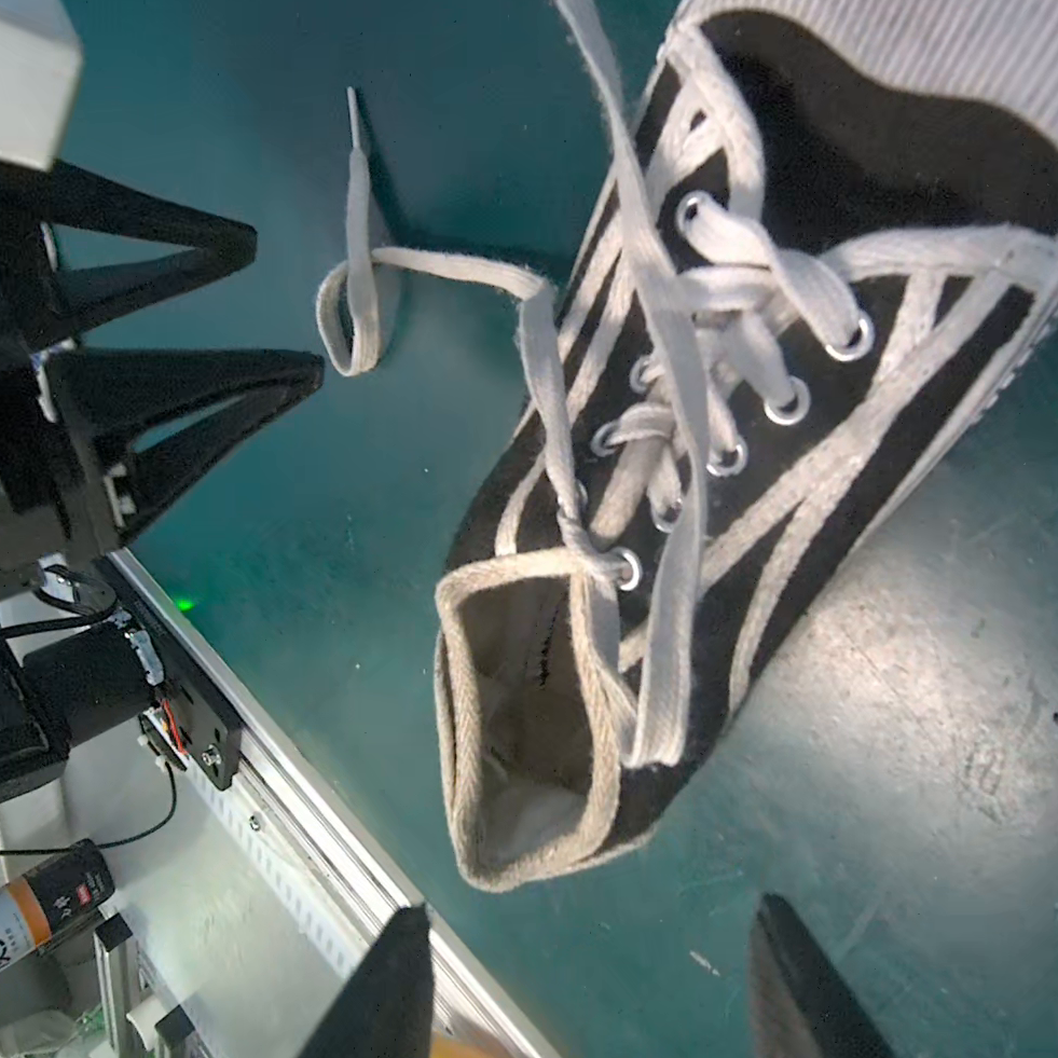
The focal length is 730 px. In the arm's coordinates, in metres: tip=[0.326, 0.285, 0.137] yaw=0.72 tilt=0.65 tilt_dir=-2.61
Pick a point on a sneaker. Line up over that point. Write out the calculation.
Sneaker: pixel (712, 413)
Going straight down, the gripper lands at: (858, 586)
Error right in the image: about -0.017 m
Error up in the image: about 0.050 m
Image right, in the arm's axes = (cos(yaw), sin(yaw)) = (cos(0.72), sin(0.72)) = (0.752, 0.659)
Image up, in the arm's axes = (-sin(yaw), cos(yaw)) = (-0.659, 0.752)
Move = error right * image right + error up * image up = -0.017 * (0.752, 0.659) + 0.050 * (-0.659, 0.752) = (-0.046, 0.026) m
Goal = tip + move = (0.326, 0.285) + (-0.046, 0.026) = (0.280, 0.311) m
Distance to move = sqrt((-0.046)^2 + 0.026^2) = 0.053 m
Lined up before moving (within 0.02 m)? 0.053 >= 0.02, so no
